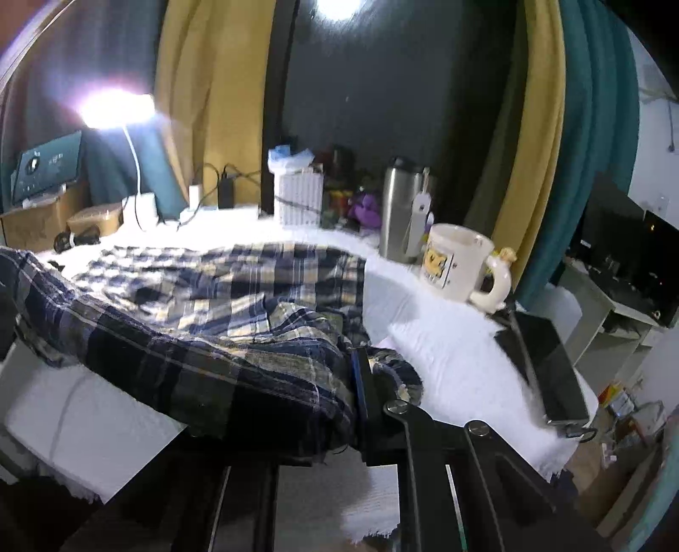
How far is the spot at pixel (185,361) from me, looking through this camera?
6.4 cm.
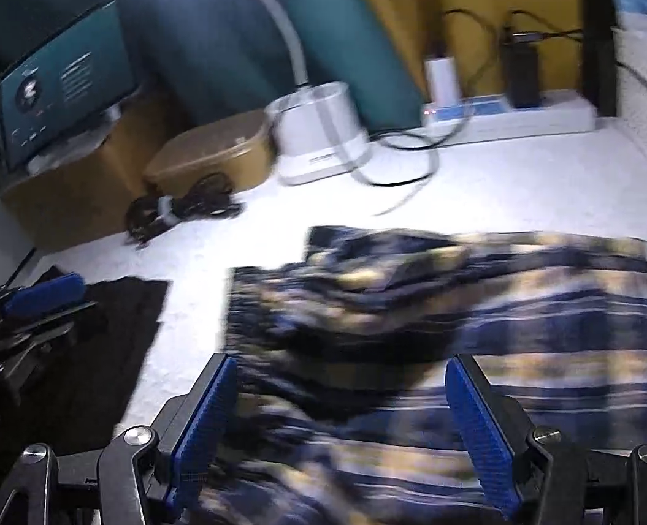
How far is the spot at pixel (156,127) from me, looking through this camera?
46.0 cm.
